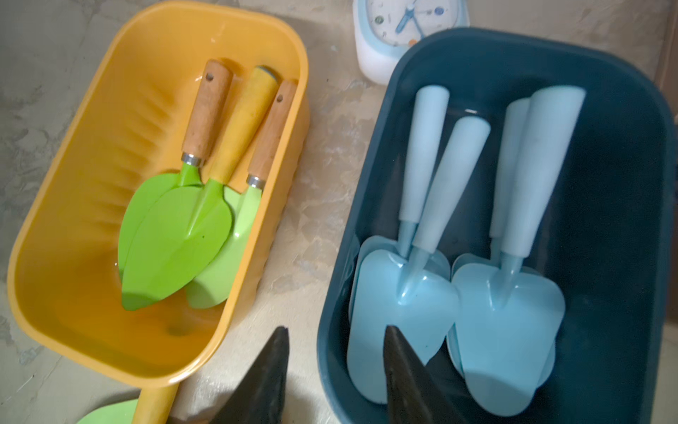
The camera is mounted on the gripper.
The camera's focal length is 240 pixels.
Please estimate how far pixel x=523, y=196 lies from pixel x=299, y=42. [inches] A rough figure will do. Reply in plain English. Straight line: 7 in.
How far from the camera would you say pixel x=373, y=235 is? [inches] A rough figure will do. Reply in plain English. It's 8 in away.
Is pixel x=486, y=157 further back in the scene than pixel x=523, y=196? Yes
Which is nearest the camera out of pixel x=236, y=72 and pixel x=299, y=42? Reply in plain English. Looks like pixel x=299, y=42.
Range to pixel x=555, y=314? [inches] A rough figure will do. Reply in plain English. It's about 6 in away.
